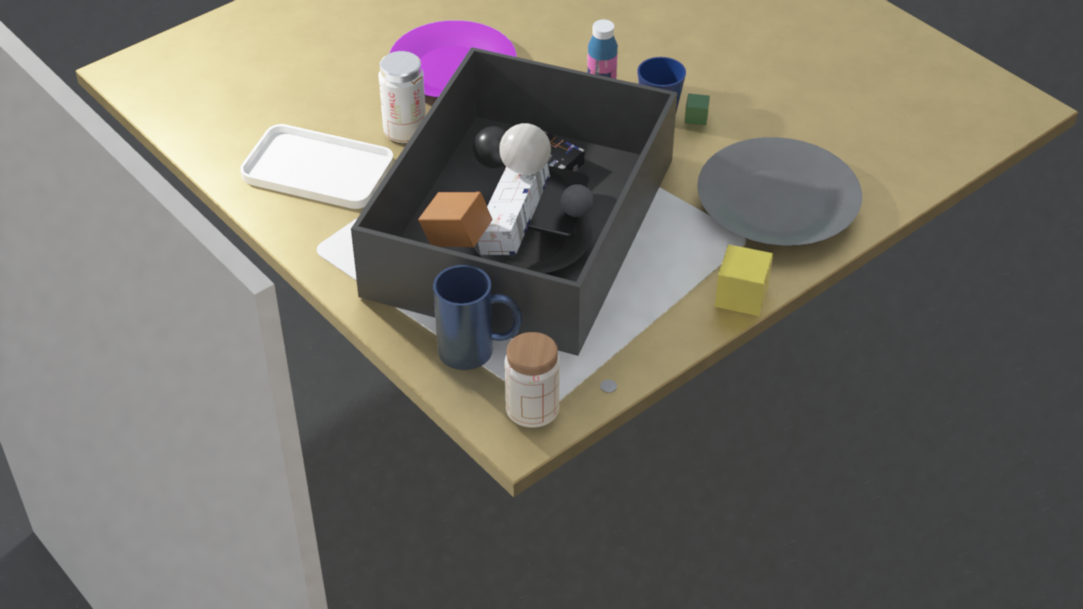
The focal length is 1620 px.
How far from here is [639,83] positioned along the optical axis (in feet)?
7.572

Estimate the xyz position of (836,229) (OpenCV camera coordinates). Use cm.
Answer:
(39.1, -9.9, 215.0)

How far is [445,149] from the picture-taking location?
2.252m

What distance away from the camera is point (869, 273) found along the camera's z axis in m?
3.427

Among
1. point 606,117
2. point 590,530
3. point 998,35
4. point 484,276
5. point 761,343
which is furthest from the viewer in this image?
point 998,35

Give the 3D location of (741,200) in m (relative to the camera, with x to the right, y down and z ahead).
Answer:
(0.273, -0.142, 2.219)

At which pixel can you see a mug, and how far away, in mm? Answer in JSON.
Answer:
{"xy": [468, 317], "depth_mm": 1934}

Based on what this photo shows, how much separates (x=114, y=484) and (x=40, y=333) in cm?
23.4

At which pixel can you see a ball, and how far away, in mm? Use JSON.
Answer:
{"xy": [524, 149], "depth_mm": 2088}

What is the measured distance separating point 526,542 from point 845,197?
1028 millimetres

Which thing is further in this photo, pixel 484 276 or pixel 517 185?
pixel 517 185

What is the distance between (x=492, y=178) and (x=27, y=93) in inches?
29.84

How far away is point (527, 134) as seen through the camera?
6.864 feet

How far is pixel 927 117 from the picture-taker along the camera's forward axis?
7.720 ft

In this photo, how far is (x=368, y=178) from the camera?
2.254 m

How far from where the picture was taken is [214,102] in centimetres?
237.8

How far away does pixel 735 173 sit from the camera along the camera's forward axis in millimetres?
2253

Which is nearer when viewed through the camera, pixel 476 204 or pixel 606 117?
pixel 476 204

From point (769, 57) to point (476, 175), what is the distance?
1.695ft
